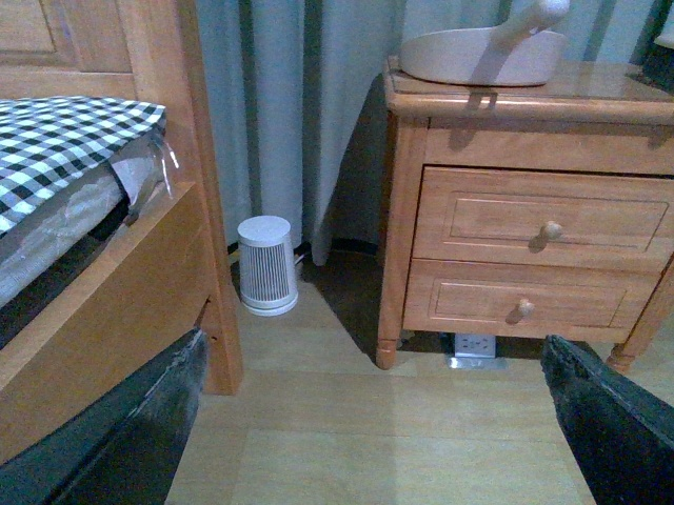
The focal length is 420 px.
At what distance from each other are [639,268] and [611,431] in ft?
2.259

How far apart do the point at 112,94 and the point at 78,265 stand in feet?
0.748

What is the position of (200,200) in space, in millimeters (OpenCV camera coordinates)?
(-170, -73, 527)

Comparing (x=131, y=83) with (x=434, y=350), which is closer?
(x=131, y=83)

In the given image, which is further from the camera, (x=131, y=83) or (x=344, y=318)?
(x=344, y=318)

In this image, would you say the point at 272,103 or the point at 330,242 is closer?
the point at 272,103

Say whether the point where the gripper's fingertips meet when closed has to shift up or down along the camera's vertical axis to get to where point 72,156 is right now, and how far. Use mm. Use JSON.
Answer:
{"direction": "up", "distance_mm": 102}

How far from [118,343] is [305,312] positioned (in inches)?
23.47

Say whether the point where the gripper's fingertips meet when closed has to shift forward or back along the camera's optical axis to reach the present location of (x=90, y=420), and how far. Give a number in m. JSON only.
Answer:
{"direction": "back", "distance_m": 0.031}

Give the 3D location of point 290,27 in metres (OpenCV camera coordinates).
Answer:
(-0.085, -0.425, 0.769)

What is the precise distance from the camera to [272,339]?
2.832 feet

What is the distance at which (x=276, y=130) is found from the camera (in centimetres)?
85.5

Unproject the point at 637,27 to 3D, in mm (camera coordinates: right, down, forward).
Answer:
(515, -395, 714)

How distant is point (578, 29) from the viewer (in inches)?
29.04

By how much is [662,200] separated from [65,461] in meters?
0.715

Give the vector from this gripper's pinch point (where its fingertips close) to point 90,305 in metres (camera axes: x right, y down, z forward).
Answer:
(-0.193, 0.014, 0.210)

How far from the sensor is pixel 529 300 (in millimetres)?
684

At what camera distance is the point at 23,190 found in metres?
0.285

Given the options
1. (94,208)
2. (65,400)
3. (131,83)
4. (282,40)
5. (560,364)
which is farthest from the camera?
(282,40)

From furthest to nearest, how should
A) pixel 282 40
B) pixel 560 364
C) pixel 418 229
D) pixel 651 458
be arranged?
pixel 282 40 → pixel 418 229 → pixel 560 364 → pixel 651 458

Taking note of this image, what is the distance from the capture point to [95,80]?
46.2 cm

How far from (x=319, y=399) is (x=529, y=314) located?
38.7 cm

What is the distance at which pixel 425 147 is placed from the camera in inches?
22.10

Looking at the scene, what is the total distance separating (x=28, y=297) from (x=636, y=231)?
728 millimetres

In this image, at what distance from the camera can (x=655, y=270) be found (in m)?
0.632

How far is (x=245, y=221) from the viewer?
0.899 m

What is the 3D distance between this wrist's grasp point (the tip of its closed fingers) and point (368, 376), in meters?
0.712
